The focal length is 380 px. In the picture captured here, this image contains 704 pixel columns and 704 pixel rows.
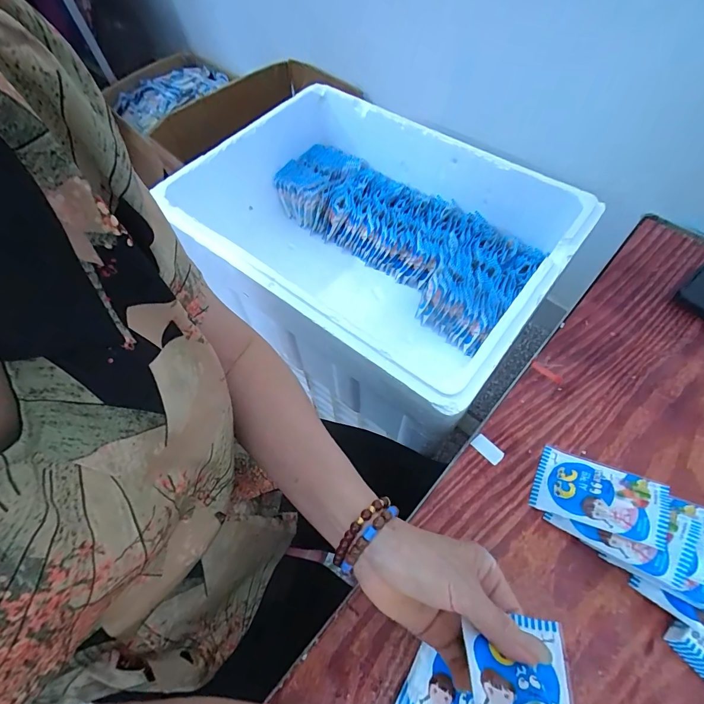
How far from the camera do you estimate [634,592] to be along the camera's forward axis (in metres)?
0.33

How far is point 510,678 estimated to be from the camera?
0.23 metres

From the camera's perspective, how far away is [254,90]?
1.38 m

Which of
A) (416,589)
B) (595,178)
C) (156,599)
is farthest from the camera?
(595,178)

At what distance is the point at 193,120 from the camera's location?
5.109 ft

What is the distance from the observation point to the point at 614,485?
36.3 cm

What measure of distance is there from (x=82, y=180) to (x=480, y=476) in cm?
39.3

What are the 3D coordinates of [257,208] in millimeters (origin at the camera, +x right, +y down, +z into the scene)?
(-190, -290, 771)

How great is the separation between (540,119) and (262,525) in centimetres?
72.7

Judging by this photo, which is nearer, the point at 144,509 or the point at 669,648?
the point at 144,509

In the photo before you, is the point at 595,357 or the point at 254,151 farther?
the point at 254,151

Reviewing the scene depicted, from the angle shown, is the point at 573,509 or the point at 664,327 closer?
the point at 573,509

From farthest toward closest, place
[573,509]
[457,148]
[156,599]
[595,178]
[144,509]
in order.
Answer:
[595,178] > [457,148] > [573,509] > [156,599] > [144,509]

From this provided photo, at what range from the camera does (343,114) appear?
72.6cm

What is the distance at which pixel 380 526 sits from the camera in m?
0.27

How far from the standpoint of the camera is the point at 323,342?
0.50 m

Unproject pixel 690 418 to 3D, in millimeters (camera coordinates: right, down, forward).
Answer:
(364, 71, 410)

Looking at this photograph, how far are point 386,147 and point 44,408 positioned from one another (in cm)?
71.2

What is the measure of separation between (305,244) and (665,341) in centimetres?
64.1

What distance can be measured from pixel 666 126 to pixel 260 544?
2.685 ft

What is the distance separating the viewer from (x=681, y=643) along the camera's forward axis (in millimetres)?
308

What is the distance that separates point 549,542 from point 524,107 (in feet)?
1.96

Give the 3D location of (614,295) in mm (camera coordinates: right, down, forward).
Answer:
(338, -72, 490)
